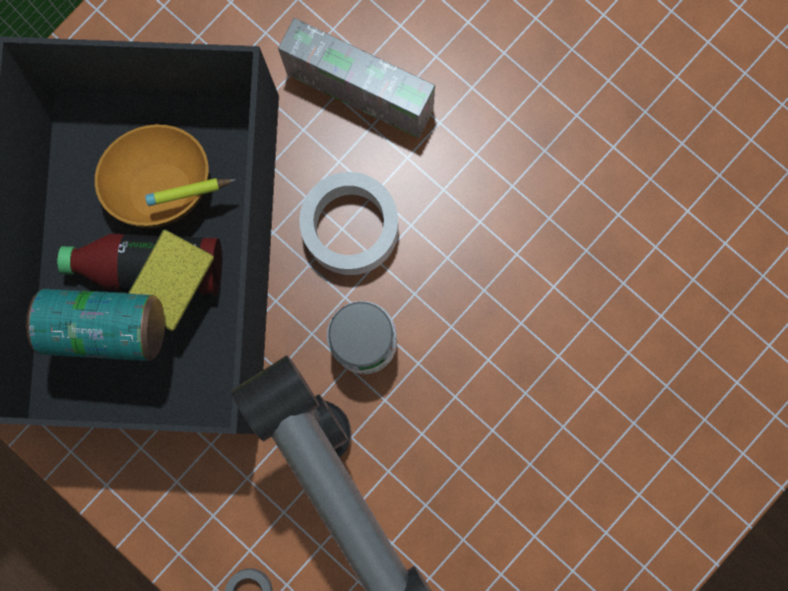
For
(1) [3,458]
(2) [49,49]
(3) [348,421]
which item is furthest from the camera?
(1) [3,458]

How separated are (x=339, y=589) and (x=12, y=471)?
3.645 feet

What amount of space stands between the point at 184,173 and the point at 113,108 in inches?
4.48

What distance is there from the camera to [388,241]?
124.2 cm

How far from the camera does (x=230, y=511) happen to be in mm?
1258

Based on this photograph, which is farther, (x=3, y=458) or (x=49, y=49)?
(x=3, y=458)

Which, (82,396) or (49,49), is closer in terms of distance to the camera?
(49,49)

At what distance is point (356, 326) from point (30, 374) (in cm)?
37.5

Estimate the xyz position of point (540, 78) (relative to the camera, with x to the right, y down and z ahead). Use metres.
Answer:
(0.165, -0.245, 1.309)

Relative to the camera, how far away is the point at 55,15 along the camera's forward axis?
2073 millimetres

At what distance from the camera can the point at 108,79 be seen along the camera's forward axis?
1.258 m

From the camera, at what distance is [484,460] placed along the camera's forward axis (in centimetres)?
126.0

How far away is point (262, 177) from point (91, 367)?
29.1 cm

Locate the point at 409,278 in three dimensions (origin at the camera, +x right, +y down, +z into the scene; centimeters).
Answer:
(1.7, -1.9, 128.5)

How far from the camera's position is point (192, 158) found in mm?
1284

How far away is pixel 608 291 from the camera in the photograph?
1.280 meters

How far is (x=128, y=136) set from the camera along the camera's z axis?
1276 mm
